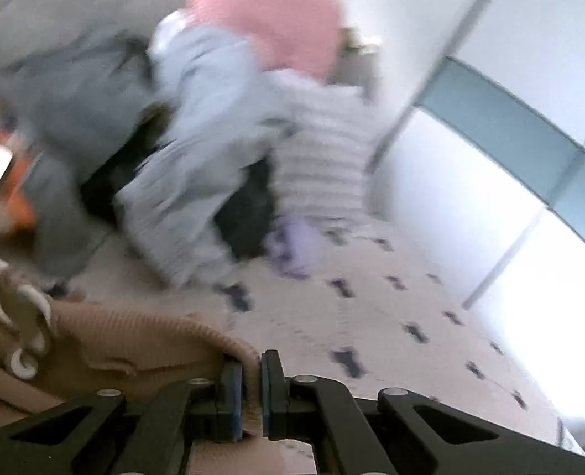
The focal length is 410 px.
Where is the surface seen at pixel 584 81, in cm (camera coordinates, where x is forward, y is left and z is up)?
(136.6, -127.5, 69.5)

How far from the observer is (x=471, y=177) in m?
1.706

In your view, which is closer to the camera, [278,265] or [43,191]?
[43,191]

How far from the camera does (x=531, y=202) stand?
60.23 inches

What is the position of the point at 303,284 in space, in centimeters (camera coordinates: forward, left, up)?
(76.6, -2.1, -8.7)

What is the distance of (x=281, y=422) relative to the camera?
0.312ft

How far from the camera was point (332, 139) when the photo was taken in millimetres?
993

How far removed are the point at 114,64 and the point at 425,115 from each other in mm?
1647

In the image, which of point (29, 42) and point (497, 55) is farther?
point (497, 55)

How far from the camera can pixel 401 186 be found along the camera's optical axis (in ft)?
6.284

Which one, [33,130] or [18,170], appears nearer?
[18,170]

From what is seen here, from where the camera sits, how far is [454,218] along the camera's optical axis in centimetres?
174.7

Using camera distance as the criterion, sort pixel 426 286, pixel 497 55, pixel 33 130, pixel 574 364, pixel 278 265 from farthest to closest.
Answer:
pixel 497 55, pixel 574 364, pixel 426 286, pixel 278 265, pixel 33 130

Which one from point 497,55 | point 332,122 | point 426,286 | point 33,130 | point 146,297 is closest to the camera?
point 33,130

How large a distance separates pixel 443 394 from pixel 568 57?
5.271 feet

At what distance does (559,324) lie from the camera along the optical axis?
4.621 ft

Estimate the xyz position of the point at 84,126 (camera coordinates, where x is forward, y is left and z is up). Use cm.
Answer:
(47.6, 26.5, 14.8)

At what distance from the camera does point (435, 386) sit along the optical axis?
0.732 m

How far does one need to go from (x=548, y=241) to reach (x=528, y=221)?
122 mm

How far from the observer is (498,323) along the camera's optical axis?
62.05 inches

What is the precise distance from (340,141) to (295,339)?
1.904 feet

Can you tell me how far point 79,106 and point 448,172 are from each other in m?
1.638

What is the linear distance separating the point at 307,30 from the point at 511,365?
1.099 m
